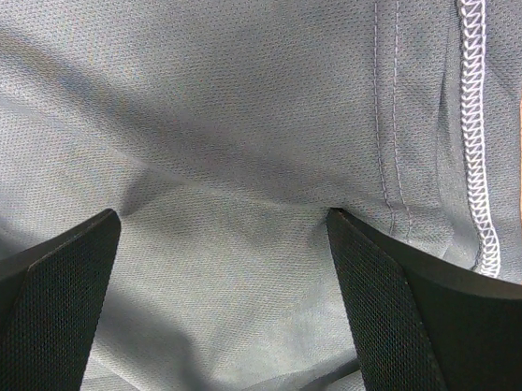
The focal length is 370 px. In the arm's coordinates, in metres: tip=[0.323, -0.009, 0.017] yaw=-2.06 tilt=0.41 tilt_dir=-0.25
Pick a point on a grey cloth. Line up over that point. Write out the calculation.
Grey cloth: pixel (186, 87)
Where the gripper would land: (222, 209)
Error right in the image ≈ -0.012 m
Error up in the image ≈ 0.052 m
Image right, in the arm's axes = (cos(yaw), sin(yaw)) = (cos(-2.06), sin(-2.06)) = (-0.470, -0.883)
Image up, in the arm's axes = (-sin(yaw), cos(yaw)) = (0.883, -0.470)
Move = error right · image right + error up · image up = -0.012 · (-0.470, -0.883) + 0.052 · (0.883, -0.470) = (0.052, -0.014) m
New position = tip + move = (0.323, -0.009) + (0.052, -0.014) = (0.375, -0.023) m
Length of the move = √(0.052² + (-0.014)²) = 0.054 m
Lined up before moving (within 0.02 m)? 0.054 ≥ 0.02, so no
